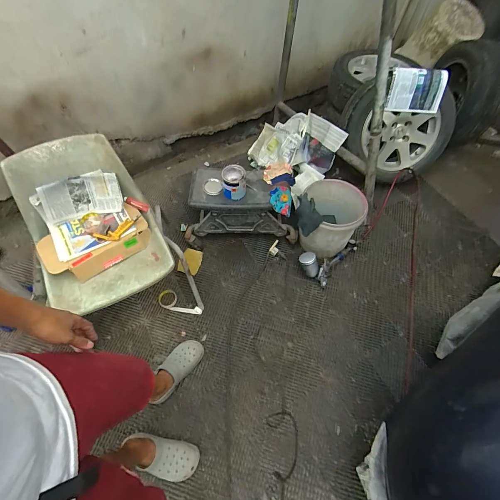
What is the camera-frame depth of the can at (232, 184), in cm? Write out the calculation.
Edges: (234, 164), (234, 200)
Physical size across the line of sight ≈ 16.3 cm
Apparent size = 200 - 164 = 36 px
Focal length ≈ 300 px
Distance = focal length × physical size / apparent size = 300 × 16.3 / 36 = 135.8 cm
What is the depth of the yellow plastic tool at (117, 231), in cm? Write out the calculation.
Edges: (93, 236), (140, 217)
Physical size across the line of sight ≈ 19.6 cm
Apparent size = √((140 - 93)² + (236 - 217)²) = 51 px
Distance = focal length × physical size / apparent size = 300 × 19.6 / 51 = 115.3 cm
